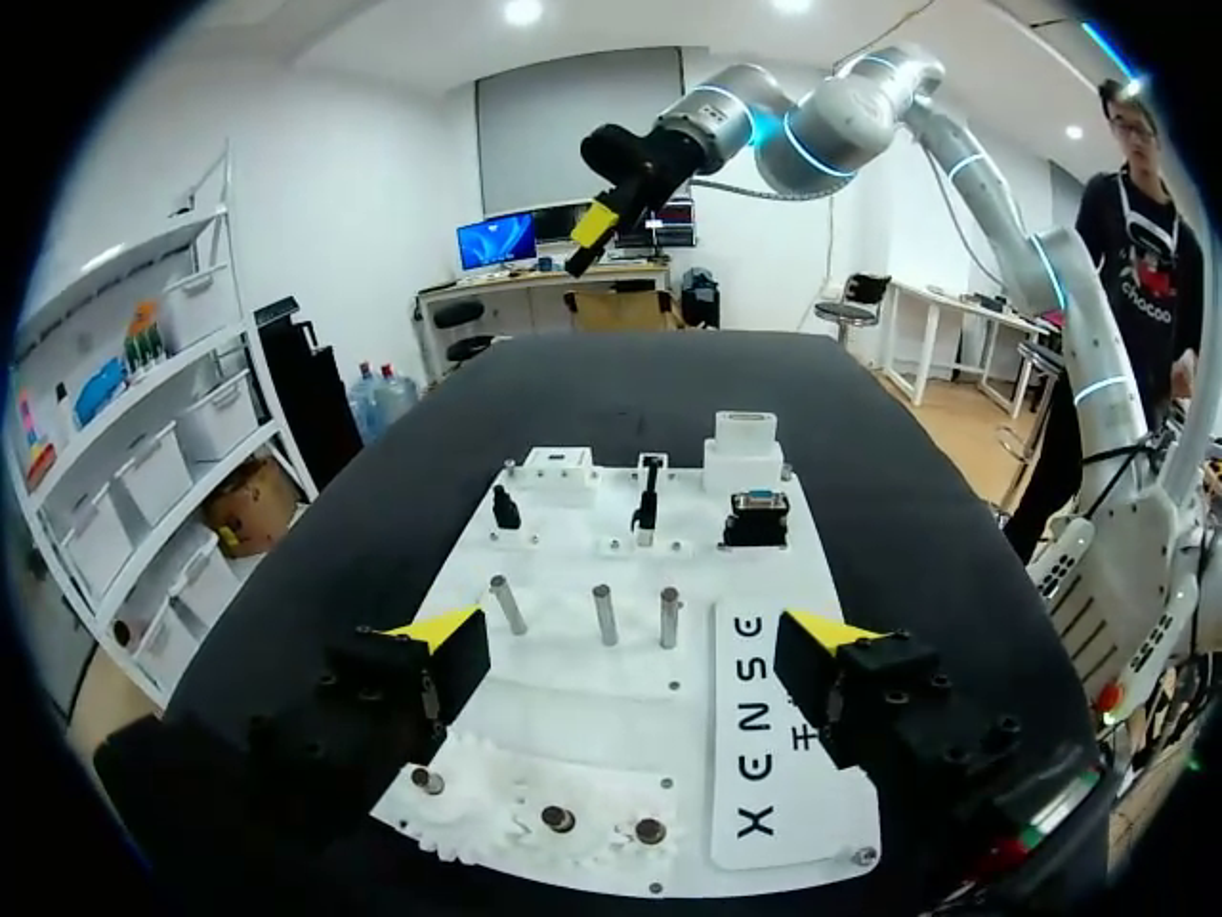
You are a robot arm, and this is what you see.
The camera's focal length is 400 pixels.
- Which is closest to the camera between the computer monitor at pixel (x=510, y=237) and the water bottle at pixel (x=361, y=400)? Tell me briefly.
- The water bottle, by the look of it.
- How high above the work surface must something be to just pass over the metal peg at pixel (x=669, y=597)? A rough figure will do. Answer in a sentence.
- It reaches 5 cm.
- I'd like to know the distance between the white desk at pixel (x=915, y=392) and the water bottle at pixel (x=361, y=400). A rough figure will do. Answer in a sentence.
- They're about 326 cm apart.
